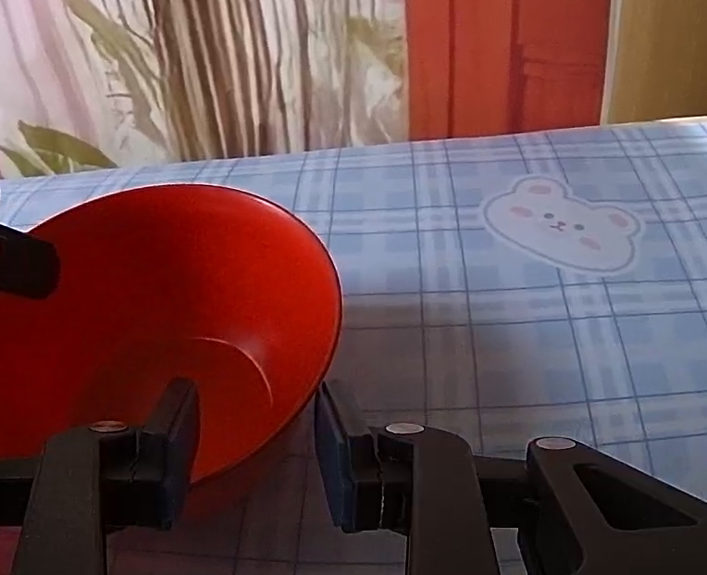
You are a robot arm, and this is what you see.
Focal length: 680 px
[INFO] distance camera to point 203,335 (cm): 21
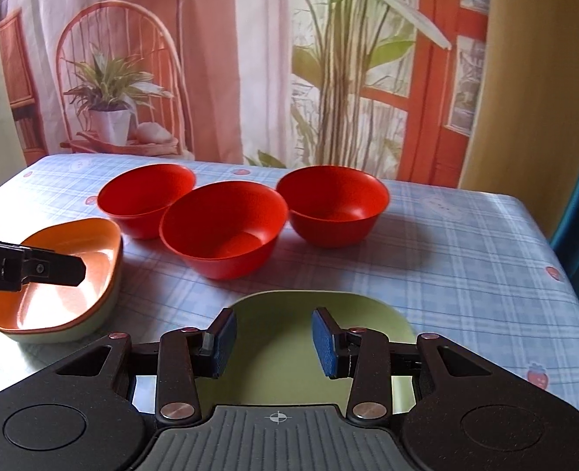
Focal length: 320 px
[INFO] distance camera to point 511,243 (cm): 34
